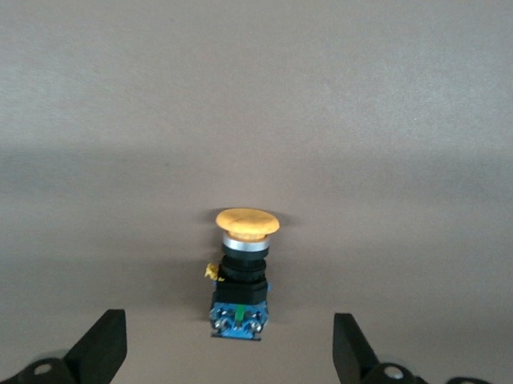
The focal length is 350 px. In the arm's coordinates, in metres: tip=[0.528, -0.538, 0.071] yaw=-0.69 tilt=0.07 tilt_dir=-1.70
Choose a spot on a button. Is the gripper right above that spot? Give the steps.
Button: pixel (242, 272)
Where the gripper would land: (232, 289)
Gap right in the image ≈ 0.007 m
Gap up in the image ≈ 0.011 m
Image right, in the arm's axes = (cos(yaw), sin(yaw)) = (cos(-0.69), sin(-0.69)) = (0.771, -0.637)
Image up, in the arm's axes = (-sin(yaw), cos(yaw)) = (0.637, 0.771)
Move = gap right × image right + gap up × image up = 0.007 × (0.771, -0.637) + 0.011 × (0.637, 0.771) = (0.012, 0.004) m
Goal = tip + move = (0.528, -0.538) + (0.012, 0.004) = (0.540, -0.534) m
Distance to move = √(0.012² + 0.004²) = 0.013 m
Lined up (within 0.02 m)? 0.013 < 0.02, so yes
